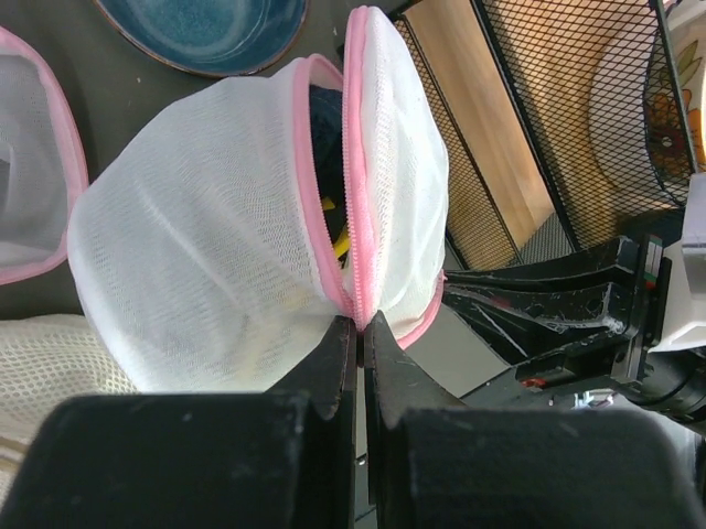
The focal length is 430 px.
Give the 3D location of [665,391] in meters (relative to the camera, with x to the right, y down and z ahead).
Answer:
(0.163, 0.067, 0.227)

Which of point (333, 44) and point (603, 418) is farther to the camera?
point (333, 44)

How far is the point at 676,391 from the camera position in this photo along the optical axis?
0.225 metres

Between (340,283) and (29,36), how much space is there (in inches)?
11.43

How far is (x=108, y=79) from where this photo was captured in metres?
0.293

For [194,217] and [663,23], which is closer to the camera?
[194,217]

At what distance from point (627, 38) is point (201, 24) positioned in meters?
0.294

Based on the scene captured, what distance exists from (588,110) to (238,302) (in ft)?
0.927

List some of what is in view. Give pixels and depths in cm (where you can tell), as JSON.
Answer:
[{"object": "blue bowl", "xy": [211, 27], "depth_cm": 31.5}, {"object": "bra", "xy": [340, 234]}]

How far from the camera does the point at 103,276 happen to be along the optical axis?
15.3cm

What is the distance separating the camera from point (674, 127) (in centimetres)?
24.8

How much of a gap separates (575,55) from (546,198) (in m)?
0.264

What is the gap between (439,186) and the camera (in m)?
0.163

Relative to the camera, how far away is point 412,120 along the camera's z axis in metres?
0.143

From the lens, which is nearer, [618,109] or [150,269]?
[150,269]

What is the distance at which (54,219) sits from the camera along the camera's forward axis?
10.65 inches

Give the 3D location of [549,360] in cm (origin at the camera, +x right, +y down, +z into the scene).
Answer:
(11.0, 5.5, 24.7)

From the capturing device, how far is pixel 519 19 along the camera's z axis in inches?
10.10
